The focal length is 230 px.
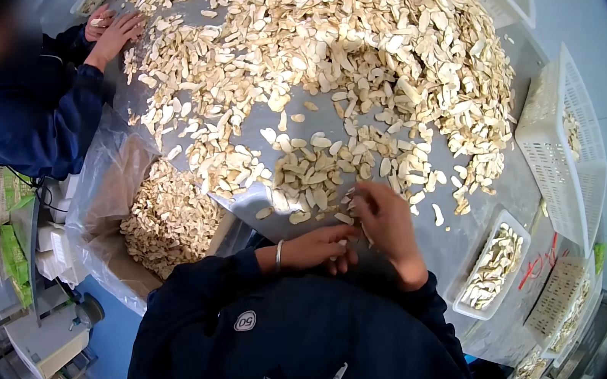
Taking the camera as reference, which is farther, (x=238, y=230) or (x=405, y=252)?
(x=238, y=230)

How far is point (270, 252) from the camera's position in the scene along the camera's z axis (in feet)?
1.145

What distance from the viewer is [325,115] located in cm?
40.8

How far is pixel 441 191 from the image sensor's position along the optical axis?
0.419 m

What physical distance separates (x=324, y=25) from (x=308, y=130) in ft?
0.620

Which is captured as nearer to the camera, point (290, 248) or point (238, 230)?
point (290, 248)

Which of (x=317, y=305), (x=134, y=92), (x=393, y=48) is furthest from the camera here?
(x=134, y=92)

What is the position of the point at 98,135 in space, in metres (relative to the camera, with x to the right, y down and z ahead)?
(-0.567, -0.143, 0.448)

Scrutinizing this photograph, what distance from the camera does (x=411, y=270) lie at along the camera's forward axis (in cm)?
31.4

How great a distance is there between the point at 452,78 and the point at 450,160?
0.173 meters

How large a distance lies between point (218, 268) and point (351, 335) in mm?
242

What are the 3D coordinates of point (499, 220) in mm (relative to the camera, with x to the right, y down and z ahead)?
(494, 84, 430)

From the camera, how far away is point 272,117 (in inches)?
15.85

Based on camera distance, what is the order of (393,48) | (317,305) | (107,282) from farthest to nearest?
(107,282) → (393,48) → (317,305)

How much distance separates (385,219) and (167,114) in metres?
0.445

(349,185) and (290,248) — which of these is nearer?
(290,248)

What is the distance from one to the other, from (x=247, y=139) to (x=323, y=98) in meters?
0.158

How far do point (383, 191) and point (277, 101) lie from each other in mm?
239

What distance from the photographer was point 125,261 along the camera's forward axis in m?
0.604

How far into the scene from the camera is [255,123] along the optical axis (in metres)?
0.403

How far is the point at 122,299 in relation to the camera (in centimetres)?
46.5

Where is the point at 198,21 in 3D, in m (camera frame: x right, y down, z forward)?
(-0.245, -0.391, 0.400)

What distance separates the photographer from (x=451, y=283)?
0.441 metres
